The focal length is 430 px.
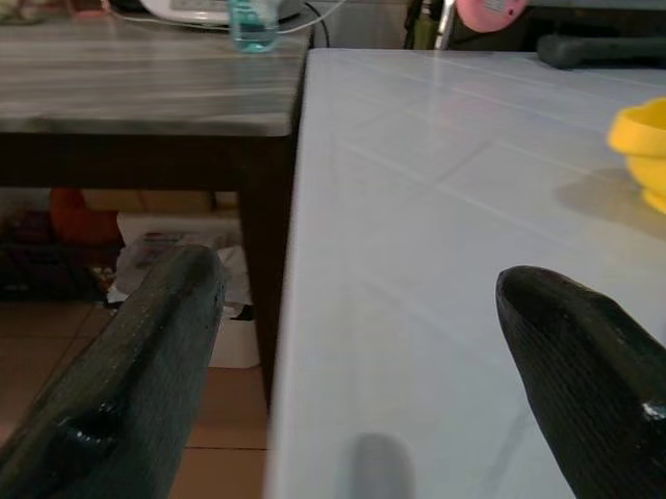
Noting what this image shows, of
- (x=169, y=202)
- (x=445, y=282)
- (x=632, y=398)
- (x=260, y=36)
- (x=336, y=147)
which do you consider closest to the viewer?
(x=632, y=398)

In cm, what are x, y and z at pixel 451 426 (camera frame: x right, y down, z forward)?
(3.9, 6.2, 14.7)

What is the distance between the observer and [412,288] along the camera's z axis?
0.672 ft

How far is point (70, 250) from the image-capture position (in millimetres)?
1043

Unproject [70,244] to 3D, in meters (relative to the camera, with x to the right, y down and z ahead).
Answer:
(-0.666, -0.009, 1.050)

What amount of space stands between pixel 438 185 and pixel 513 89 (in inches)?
10.66

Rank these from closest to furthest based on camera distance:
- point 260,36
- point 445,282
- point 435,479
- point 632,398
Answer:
point 632,398 < point 435,479 < point 445,282 < point 260,36

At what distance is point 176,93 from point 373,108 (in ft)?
0.65

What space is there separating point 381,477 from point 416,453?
0.01 m

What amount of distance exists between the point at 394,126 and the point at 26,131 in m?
0.32

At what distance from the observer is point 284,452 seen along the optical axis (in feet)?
0.45

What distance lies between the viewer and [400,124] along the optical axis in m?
0.38

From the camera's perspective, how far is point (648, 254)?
0.24 meters

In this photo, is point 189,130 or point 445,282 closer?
point 445,282

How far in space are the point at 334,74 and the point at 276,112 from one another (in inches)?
6.33

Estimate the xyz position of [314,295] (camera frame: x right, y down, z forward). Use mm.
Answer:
(-11, 22, 198)

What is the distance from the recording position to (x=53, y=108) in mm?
378

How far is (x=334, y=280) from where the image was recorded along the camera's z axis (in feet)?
0.68

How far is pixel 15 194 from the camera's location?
3.467ft

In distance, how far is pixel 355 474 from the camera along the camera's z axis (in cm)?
13.2

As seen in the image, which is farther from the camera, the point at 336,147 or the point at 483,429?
the point at 336,147

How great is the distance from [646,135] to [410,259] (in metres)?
0.15
